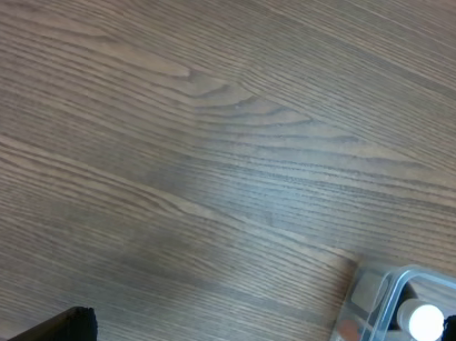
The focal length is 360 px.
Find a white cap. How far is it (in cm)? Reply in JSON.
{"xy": [419, 316], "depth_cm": 27.4}
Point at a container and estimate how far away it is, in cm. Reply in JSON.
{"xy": [378, 279], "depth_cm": 36.3}
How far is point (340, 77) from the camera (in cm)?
38.2
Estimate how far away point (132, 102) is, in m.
0.345
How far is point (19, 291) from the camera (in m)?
0.328
